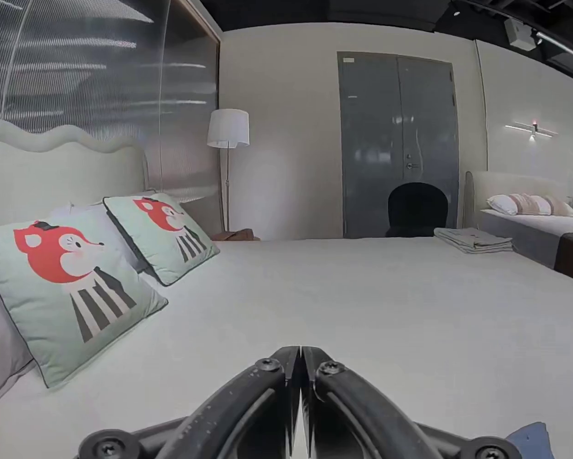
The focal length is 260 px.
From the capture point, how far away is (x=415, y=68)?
2.46 m

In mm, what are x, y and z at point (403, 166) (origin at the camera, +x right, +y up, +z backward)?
(1317, 732, -2723)

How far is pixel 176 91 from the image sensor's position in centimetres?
186.5

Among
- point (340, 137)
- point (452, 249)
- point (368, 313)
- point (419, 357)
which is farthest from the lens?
point (340, 137)

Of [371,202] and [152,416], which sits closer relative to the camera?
[152,416]

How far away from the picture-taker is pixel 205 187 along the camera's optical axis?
2.52m

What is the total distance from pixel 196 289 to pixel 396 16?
3.37 metres

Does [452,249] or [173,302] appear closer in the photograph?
[173,302]

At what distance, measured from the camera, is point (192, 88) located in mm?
2146

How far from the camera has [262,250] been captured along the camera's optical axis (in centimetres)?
120.1

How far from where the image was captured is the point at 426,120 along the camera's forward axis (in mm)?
2576

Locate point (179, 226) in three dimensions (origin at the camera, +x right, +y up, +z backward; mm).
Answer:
(-437, 13, -1017)

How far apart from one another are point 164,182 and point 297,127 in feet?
5.24

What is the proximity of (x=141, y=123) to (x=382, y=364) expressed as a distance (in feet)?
5.87

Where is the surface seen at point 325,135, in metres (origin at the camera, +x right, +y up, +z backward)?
(0.414, 1.041, -2.733)

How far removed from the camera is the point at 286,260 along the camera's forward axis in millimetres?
1038

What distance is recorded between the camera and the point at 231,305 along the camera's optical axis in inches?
26.73

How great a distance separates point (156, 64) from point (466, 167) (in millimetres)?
3354

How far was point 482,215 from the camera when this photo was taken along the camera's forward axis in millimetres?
2370

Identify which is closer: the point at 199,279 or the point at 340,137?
the point at 199,279

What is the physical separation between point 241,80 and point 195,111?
0.83m

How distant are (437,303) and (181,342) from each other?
0.63 m

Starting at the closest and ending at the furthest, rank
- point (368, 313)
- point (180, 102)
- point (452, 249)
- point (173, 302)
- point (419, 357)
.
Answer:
point (419, 357) < point (368, 313) < point (173, 302) < point (452, 249) < point (180, 102)
